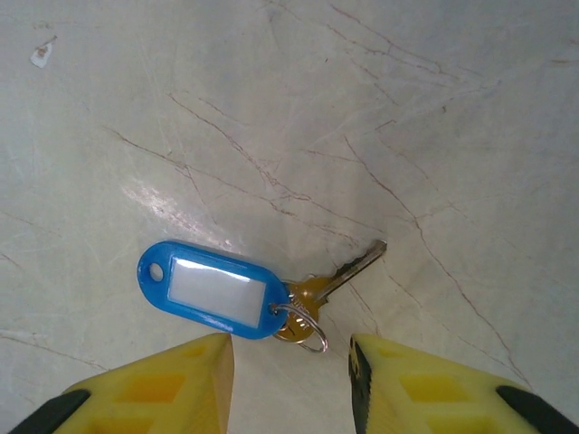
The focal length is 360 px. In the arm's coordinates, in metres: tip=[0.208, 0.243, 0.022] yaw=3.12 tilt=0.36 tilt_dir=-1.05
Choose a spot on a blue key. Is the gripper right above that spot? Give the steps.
Blue key: pixel (220, 291)
Going straight down, the gripper lands at: (298, 332)
Error right in the picture ≈ -0.023 m
Error up in the picture ≈ 0.011 m
Picture right, in the arm's axes = (cos(yaw), sin(yaw)) = (cos(3.12), sin(3.12)) = (-1.000, 0.022)
Picture up, in the arm's axes = (-sin(yaw), cos(yaw)) = (-0.022, -1.000)
Move = error right · picture right + error up · picture up = -0.023 · (-1.000, 0.022) + 0.011 · (-0.022, -1.000) = (0.023, -0.012) m
Target = tip + move = (0.208, 0.243) + (0.023, -0.012) = (0.231, 0.231) m
Length of the move = √(0.023² + (-0.012)²) = 0.026 m
Lined up (within 0.02 m)? 0.026 ≥ 0.02, so no
